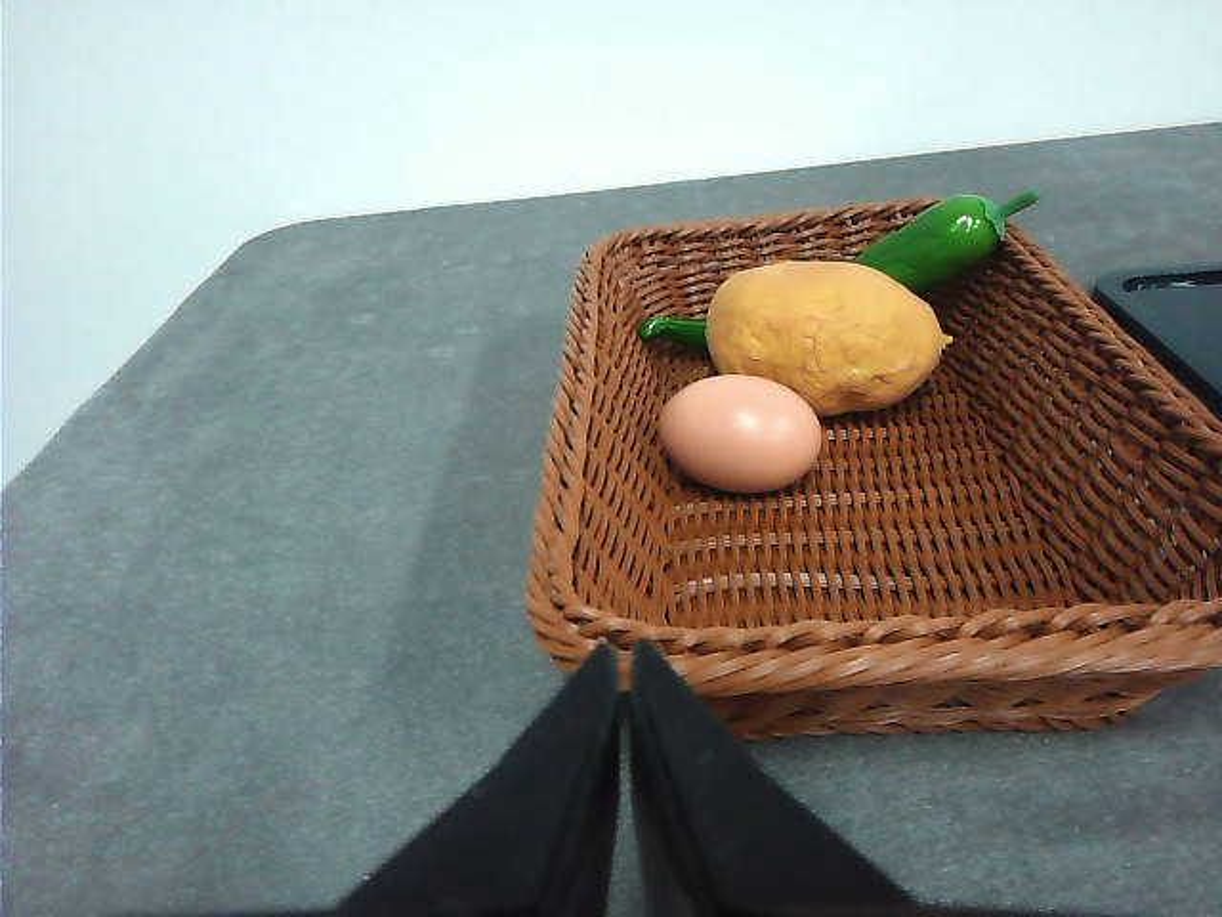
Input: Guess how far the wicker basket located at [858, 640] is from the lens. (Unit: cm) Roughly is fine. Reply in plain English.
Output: From where the picture was taken, the wicker basket located at [858, 640] is about 19 cm away.
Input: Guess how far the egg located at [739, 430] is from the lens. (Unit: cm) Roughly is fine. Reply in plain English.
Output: From where the picture was taken, the egg located at [739, 430] is about 30 cm away.
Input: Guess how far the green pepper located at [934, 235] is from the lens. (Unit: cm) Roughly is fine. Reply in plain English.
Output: From where the picture was taken, the green pepper located at [934, 235] is about 37 cm away.
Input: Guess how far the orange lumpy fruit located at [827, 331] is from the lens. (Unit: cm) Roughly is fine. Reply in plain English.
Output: From where the picture was taken, the orange lumpy fruit located at [827, 331] is about 33 cm away.
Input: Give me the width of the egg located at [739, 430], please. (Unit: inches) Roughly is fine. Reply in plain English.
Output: The estimated width of the egg located at [739, 430] is 2 in.
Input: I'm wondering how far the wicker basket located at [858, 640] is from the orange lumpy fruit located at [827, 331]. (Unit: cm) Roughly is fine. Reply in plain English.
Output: As the crow flies, the orange lumpy fruit located at [827, 331] to the wicker basket located at [858, 640] is 16 cm.
